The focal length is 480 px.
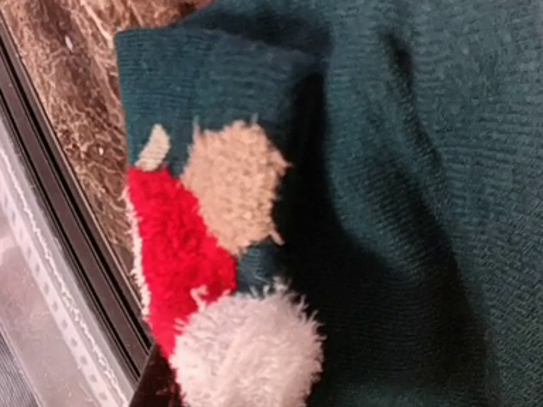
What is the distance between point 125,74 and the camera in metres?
0.081

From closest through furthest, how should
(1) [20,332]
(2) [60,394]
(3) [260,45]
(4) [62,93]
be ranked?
1. (3) [260,45]
2. (4) [62,93]
3. (2) [60,394]
4. (1) [20,332]

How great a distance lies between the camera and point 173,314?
68 mm

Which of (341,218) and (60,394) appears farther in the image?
(60,394)

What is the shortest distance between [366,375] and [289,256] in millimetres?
21

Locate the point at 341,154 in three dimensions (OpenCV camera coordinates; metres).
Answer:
(0.009, -0.006, 0.061)

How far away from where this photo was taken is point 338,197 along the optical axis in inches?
2.49

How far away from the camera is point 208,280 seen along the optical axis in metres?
0.067

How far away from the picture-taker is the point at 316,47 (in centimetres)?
6.3

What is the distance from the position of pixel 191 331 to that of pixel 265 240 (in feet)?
0.051

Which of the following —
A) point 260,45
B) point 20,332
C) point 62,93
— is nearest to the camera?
point 260,45

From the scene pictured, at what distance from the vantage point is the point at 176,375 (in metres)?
0.062

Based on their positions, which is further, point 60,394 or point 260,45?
point 60,394

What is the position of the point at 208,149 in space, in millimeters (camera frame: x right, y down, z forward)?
(-9, -7, 66)

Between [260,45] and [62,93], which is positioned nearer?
[260,45]

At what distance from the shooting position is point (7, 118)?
19.9cm

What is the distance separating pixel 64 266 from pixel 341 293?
6.73 inches

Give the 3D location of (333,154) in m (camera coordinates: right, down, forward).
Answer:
(0.008, -0.006, 0.062)

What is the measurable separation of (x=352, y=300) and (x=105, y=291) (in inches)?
5.29

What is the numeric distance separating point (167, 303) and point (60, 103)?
0.344 ft

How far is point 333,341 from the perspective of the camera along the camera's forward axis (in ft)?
0.226

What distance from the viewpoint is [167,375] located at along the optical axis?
2.46 inches
